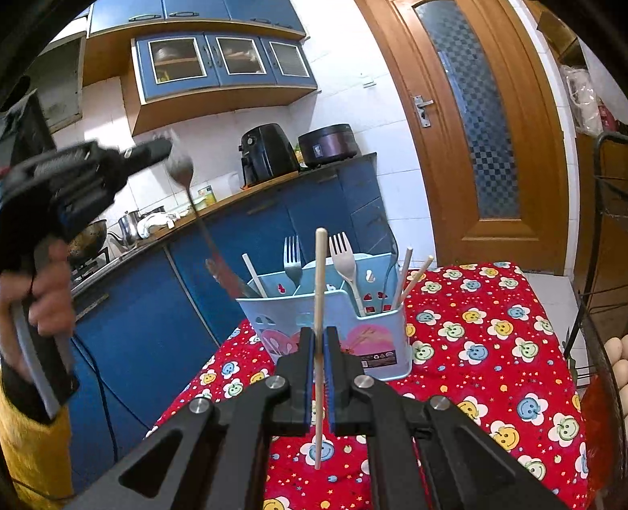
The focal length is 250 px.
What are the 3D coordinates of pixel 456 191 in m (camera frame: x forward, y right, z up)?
(1.174, 0.782, 0.365)

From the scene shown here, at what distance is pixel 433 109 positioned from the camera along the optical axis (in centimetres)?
103.0

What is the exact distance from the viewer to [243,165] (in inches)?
42.30

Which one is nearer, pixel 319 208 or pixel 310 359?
pixel 310 359

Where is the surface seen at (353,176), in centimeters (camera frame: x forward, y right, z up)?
(126.4, 20.9, 42.4)

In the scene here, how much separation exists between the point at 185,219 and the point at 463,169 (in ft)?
4.270

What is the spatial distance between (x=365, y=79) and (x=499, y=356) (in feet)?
4.970

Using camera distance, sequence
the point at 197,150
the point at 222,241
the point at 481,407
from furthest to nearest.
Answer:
1. the point at 197,150
2. the point at 222,241
3. the point at 481,407

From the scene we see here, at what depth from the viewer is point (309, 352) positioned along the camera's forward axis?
0.329 ft

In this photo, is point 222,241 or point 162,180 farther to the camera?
point 162,180

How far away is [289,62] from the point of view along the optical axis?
46.24 inches

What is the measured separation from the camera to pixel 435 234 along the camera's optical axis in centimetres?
136.8

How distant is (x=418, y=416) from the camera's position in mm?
60

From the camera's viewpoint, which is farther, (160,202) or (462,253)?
(462,253)

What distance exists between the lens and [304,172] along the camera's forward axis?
985 mm

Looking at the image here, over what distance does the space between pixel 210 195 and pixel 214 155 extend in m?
0.272

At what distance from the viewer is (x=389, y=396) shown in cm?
6.8

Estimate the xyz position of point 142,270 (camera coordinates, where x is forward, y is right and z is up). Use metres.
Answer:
(0.553, -0.466, -0.034)

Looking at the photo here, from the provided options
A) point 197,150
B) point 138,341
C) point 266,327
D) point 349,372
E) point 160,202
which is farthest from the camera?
point 197,150

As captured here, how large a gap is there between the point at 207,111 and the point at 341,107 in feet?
2.657

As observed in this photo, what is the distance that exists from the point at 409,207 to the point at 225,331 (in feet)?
4.093

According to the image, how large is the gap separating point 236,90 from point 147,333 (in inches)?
44.06

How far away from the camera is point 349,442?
0.204 meters
